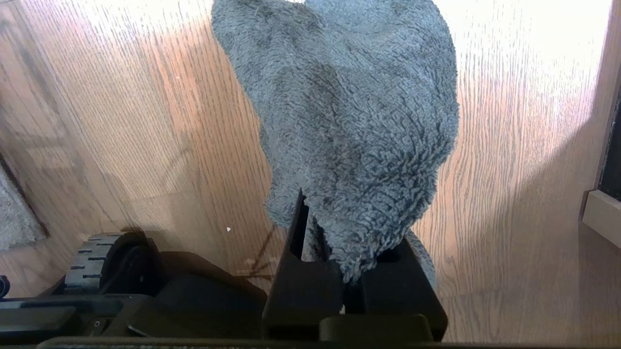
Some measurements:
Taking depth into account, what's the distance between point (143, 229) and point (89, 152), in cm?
14.8 cm
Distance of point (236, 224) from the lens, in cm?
52.5 cm
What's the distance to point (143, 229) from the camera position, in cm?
52.8 cm
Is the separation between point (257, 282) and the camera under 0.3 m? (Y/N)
N
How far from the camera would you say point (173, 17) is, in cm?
39.9 cm
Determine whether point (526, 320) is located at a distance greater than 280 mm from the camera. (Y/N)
Y
